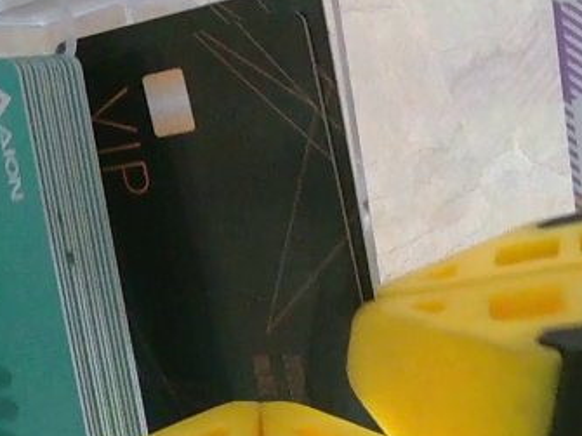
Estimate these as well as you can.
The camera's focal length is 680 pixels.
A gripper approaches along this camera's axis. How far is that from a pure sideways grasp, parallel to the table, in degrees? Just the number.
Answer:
38
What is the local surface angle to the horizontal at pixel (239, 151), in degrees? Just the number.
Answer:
69
